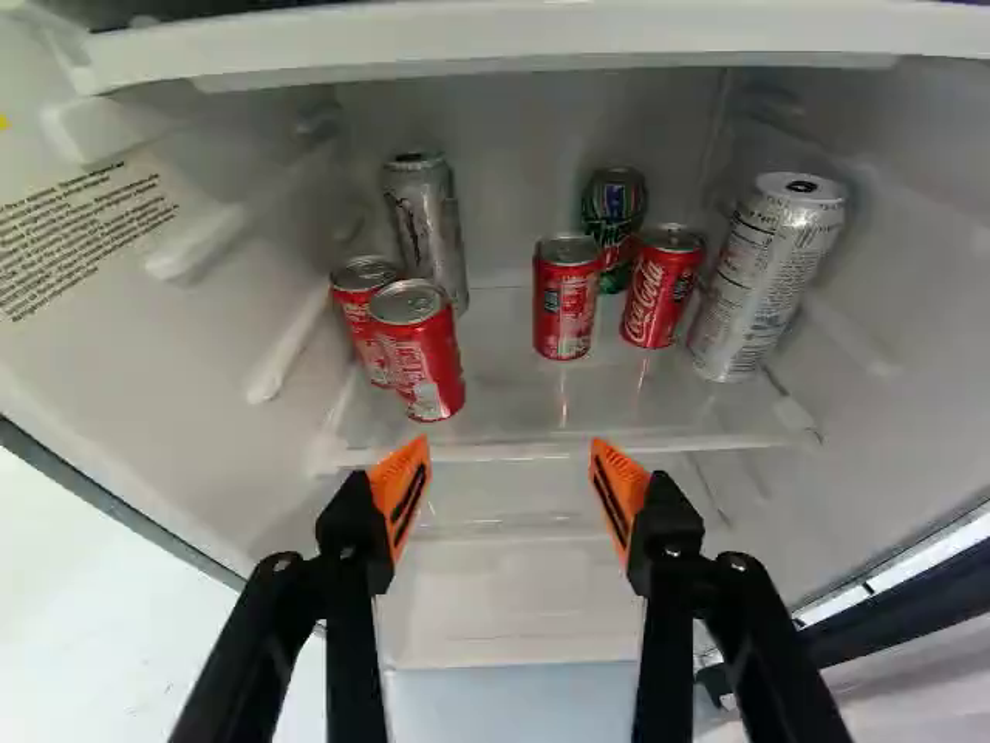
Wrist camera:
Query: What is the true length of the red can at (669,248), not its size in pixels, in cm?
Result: around 10.9 cm
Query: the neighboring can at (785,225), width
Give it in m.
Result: Around 0.063 m across.
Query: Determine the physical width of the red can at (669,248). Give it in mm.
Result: Around 49 mm, I'd say.
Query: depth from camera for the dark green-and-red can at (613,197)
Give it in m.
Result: Roughly 0.357 m from the viewpoint.
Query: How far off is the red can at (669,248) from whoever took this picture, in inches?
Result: Depth: 11.8 in.
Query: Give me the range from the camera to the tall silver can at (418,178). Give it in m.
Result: Looks like 0.308 m.
